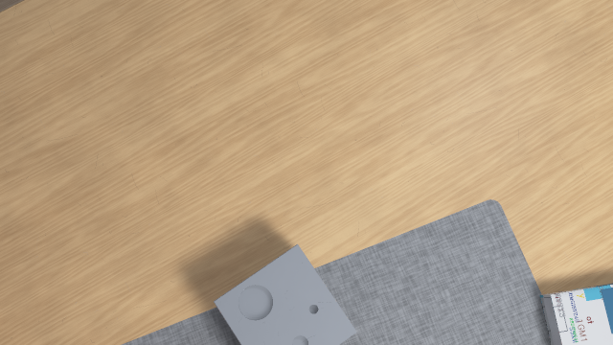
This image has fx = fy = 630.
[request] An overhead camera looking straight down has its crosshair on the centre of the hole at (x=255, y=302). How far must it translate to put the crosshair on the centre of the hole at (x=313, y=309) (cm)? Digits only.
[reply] 5
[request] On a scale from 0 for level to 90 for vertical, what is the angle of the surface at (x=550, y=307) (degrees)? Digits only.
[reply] 88
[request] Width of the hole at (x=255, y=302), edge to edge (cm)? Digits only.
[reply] 3
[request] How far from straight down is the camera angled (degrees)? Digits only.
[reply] 12
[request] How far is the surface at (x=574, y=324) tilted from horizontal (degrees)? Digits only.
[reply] 0
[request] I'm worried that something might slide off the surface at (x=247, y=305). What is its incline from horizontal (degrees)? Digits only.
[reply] 0
